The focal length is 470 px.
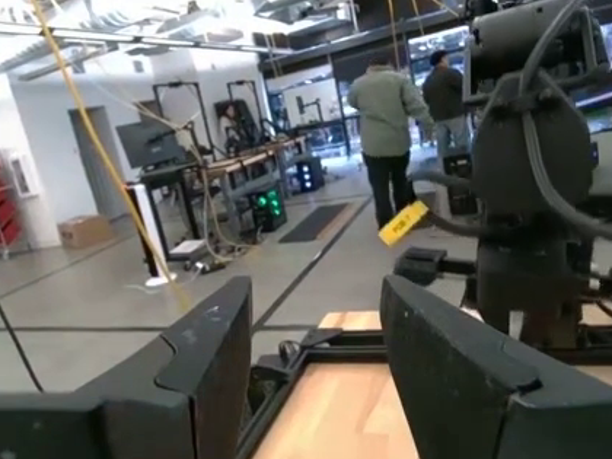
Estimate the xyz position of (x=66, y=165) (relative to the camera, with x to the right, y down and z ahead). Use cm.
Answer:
(-330.4, -88.3, 625.5)

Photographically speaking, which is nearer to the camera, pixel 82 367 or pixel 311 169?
pixel 82 367

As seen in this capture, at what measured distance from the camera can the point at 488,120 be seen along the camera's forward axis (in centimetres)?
31.5

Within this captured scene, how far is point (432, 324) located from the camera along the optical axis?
0.08m

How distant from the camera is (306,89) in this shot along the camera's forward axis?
242.78 inches

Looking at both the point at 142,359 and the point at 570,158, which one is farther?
the point at 570,158

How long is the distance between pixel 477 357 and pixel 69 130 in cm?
718.5

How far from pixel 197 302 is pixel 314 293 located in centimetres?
97.4

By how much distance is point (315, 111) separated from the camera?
621.9 centimetres

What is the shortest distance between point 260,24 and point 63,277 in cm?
396.9

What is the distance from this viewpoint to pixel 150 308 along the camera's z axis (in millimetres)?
3728

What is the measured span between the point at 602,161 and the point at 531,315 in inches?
35.08

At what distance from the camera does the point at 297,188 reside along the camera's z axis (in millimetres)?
6541

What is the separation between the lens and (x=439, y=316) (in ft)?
0.28

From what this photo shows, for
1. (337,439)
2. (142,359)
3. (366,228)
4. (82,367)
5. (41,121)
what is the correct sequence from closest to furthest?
(142,359)
(337,439)
(82,367)
(366,228)
(41,121)

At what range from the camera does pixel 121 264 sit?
5.10 metres

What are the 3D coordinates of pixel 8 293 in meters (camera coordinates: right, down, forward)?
(-3.240, 0.697, 4.899)

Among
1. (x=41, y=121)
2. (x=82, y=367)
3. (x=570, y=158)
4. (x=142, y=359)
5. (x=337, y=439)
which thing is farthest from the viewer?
(x=41, y=121)

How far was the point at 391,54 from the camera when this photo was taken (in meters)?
6.04

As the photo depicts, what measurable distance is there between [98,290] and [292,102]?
3409mm

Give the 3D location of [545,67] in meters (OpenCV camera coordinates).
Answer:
(0.159, -0.108, 0.320)

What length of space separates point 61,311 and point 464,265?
437.8 cm

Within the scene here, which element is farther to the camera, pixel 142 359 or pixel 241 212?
pixel 241 212
